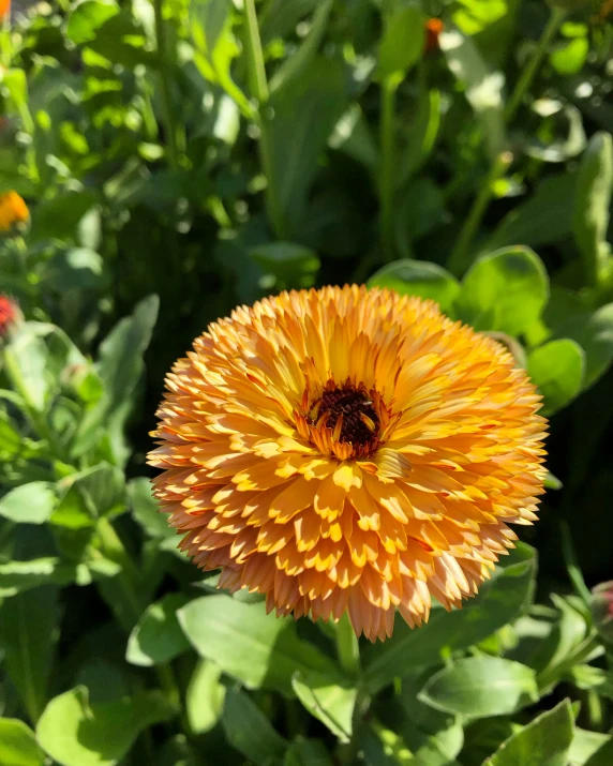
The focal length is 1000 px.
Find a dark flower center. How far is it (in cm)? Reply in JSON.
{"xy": [350, 415], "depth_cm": 17.3}
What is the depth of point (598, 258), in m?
0.217
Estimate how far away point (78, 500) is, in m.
0.179
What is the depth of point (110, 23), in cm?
21.1
